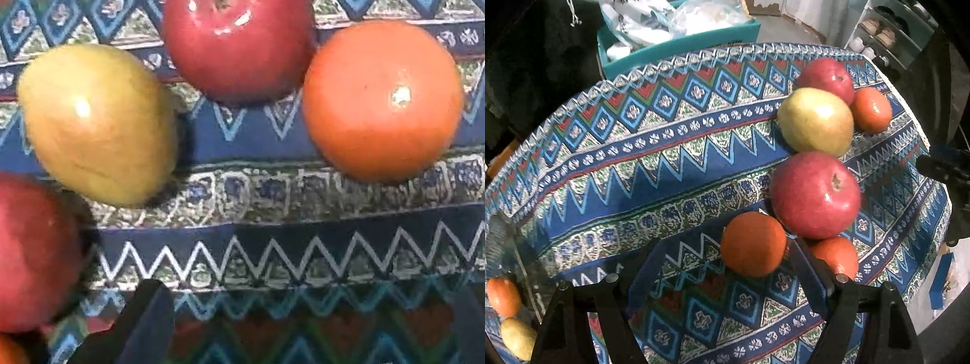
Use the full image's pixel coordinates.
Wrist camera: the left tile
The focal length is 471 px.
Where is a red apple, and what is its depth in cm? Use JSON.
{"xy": [237, 20], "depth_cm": 18.2}
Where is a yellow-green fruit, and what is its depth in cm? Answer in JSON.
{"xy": [97, 123], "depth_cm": 16.4}
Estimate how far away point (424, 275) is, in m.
0.191
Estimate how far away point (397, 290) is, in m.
0.191
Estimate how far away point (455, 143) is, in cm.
21.3
